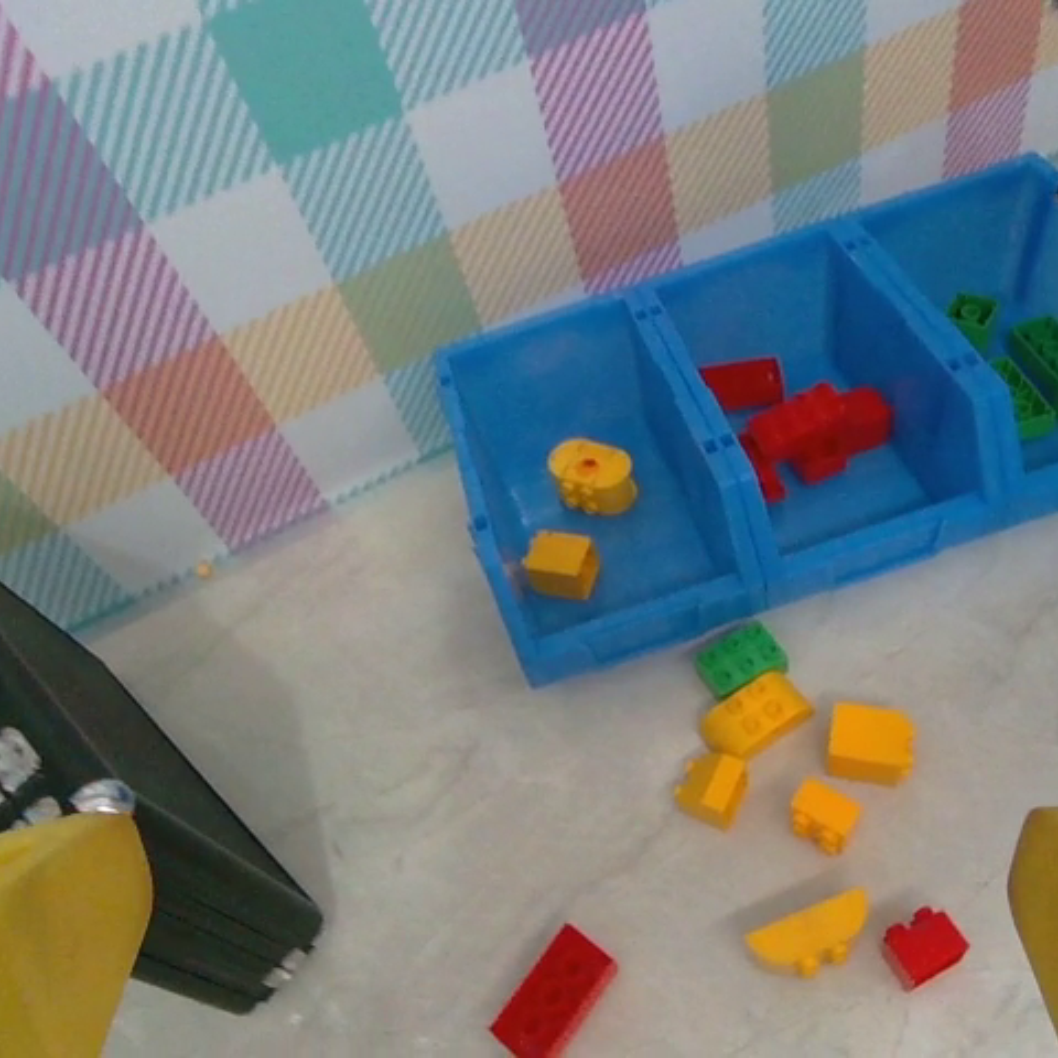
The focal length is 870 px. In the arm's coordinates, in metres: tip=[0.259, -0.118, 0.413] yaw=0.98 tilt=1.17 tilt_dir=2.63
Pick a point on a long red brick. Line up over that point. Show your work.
Long red brick: pixel (554, 990)
Where the gripper would land: below the picture
Offset right in the picture ≈ -0.082 m
Offset up in the picture ≈ 0.072 m
Picture right, in the arm's axes = (cos(yaw), sin(yaw)) = (cos(0.98), sin(0.98)) = (0.557, 0.830)
Picture up, in the arm's axes = (-sin(yaw), cos(yaw)) = (-0.830, 0.557)
Move = offset right × picture right + offset up × picture up = -0.082 × (0.557, 0.830) + 0.072 × (-0.830, 0.557) = (-0.105, -0.028) m
Target = tip + move = (0.259, -0.118) + (-0.105, -0.028) = (0.154, -0.146) m
Length of the move = √((-0.105)² + (-0.028)²) = 0.109 m
Already lined up (within 0.02 m)? 0.109 ≥ 0.02, so no
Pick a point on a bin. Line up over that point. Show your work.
Bin: pixel (627, 629)
Where the gripper would land: below the picture
Offset right in the picture ≈ -0.031 m
Offset up in the picture ≈ 0.255 m
Picture right, in the arm's axes = (cos(yaw), sin(yaw)) = (cos(0.98), sin(0.98)) = (0.557, 0.830)
Picture up, in the arm's axes = (-sin(yaw), cos(yaw)) = (-0.830, 0.557)
Move = offset right × picture right + offset up × picture up = -0.031 × (0.557, 0.830) + 0.255 × (-0.830, 0.557) = (-0.229, 0.116) m
Target = tip + move = (0.259, -0.118) + (-0.229, 0.116) = (0.030, -0.002) m
Length of the move = √((-0.229)² + 0.116²) = 0.257 m
Already lined up (within 0.02 m)? 0.257 ≥ 0.02, so no
